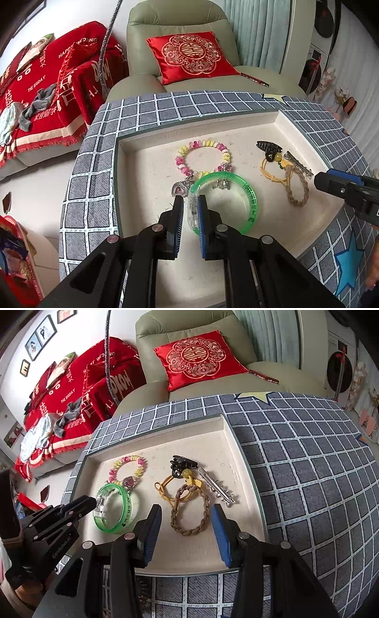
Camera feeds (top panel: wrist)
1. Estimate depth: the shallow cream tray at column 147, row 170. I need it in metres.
0.184
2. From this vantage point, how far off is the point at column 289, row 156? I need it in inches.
7.5
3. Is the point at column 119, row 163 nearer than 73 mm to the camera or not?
no
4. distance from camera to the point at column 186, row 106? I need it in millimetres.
287
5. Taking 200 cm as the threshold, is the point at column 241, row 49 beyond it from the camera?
no
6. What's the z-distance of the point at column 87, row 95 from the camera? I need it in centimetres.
49.8
